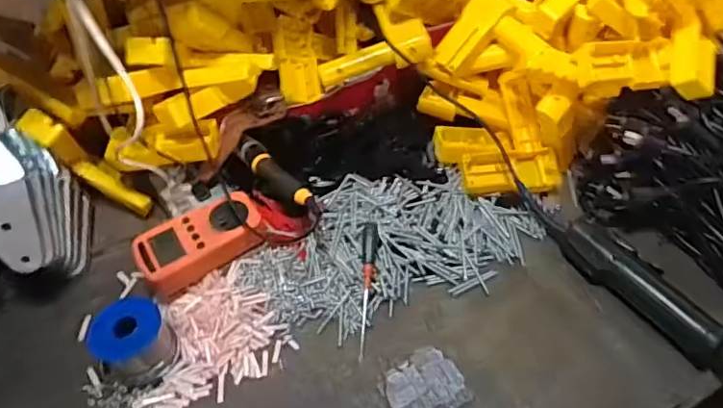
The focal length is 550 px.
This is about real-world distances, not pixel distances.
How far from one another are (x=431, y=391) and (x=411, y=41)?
1.372ft

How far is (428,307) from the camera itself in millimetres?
584

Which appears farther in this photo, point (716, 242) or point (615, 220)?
point (615, 220)

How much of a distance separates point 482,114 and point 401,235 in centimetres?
22.0

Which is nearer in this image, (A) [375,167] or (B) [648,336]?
(B) [648,336]

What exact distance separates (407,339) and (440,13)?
428 millimetres

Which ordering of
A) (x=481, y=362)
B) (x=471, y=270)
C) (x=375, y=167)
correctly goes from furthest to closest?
(x=375, y=167)
(x=471, y=270)
(x=481, y=362)

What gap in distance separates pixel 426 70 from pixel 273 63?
208 millimetres

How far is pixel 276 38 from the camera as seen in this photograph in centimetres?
71.6

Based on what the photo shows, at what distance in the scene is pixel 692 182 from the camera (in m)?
0.561

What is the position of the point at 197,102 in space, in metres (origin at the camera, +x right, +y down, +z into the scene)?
(-0.182, -0.113, 0.632)

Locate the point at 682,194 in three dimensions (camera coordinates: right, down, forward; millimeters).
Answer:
(343, -10, 571)

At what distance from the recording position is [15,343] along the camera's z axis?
61.3cm

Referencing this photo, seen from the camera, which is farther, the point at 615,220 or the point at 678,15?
the point at 615,220

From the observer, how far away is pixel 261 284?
1.964ft

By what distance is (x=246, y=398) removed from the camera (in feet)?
1.764

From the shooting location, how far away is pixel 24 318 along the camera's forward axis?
2.048 feet

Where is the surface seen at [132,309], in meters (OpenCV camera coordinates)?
(-0.217, 0.101, 0.542)

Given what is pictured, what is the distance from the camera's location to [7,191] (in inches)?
21.78

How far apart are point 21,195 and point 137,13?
24.2 cm

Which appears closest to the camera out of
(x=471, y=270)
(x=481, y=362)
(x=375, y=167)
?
(x=481, y=362)

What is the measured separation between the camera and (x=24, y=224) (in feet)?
1.854

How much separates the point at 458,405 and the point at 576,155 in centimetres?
33.9
